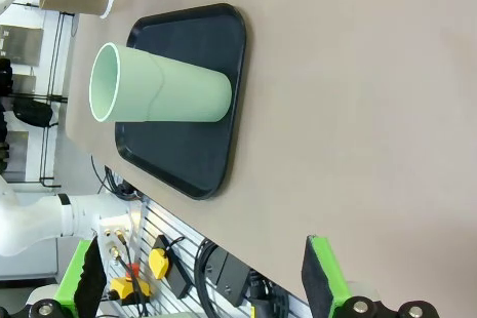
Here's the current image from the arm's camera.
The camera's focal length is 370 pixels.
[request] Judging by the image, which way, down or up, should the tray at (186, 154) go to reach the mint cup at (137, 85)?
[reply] Up
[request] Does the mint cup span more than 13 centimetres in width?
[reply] No
